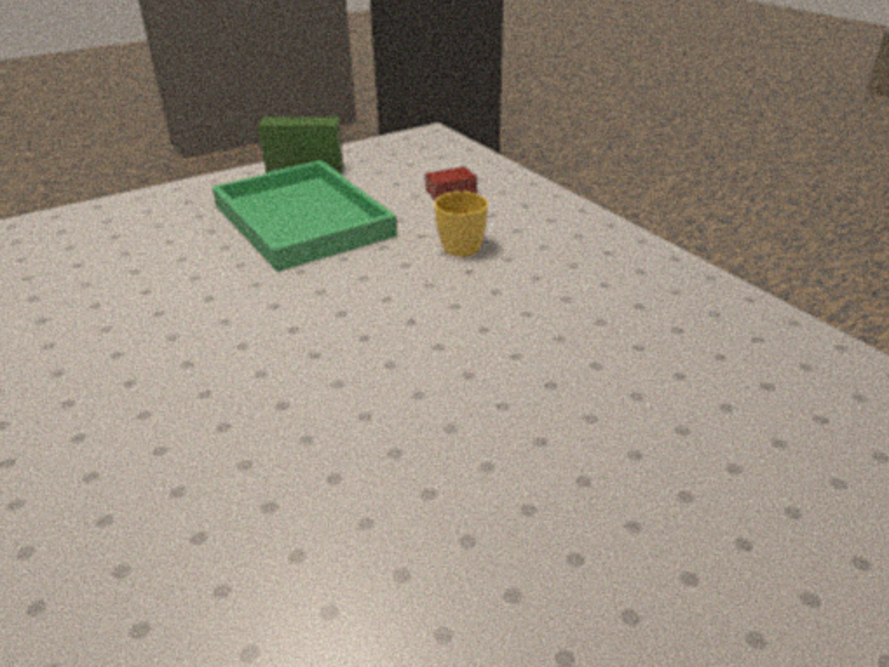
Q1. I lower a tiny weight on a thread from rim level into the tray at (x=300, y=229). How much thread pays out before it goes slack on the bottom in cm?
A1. 1.8

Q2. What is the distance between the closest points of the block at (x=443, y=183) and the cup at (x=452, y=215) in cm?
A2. 8.8

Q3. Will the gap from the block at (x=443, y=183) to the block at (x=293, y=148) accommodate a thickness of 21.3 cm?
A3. No.

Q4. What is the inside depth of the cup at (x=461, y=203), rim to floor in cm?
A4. 4.6

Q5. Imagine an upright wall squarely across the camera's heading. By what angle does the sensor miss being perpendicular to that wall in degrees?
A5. 56

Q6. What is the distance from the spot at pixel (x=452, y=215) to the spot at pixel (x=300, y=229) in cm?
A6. 17.3

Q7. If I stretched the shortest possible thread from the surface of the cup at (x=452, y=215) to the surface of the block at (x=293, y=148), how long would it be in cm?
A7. 20.7

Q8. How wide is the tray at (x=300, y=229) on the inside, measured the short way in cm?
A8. 11.9

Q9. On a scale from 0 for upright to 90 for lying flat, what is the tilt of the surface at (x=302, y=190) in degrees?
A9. 88

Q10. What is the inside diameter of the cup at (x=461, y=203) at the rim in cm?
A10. 4.9

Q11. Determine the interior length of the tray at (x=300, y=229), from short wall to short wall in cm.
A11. 16.9

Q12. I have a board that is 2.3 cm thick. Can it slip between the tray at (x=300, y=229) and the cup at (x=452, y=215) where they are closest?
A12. Yes.

